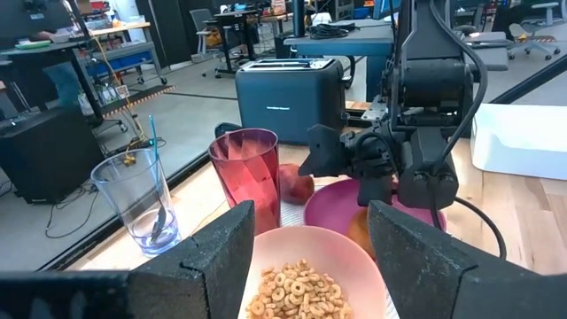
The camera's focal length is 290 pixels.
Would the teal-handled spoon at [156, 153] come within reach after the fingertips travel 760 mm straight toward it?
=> yes
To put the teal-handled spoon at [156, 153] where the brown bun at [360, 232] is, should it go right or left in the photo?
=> right
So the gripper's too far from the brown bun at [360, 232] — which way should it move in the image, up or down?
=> down
